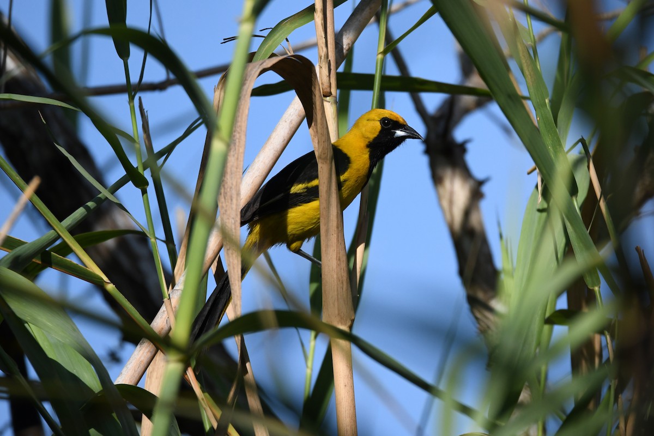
**Question:** Ignore everything else; how wide is the bird at (301, 199)? Answer in a sentence.
**Answer:** I'd say 1.9 in.

**Question:** From where this photo was taken, how far away is the bird at (301, 199)? Answer in a sentence.
**Answer:** It's roughly 23.1 in from the lens.

**Question:** What's the end-to-end length of the bird at (301, 199)? Tell me briefly.
**Answer:** around 8.0 in

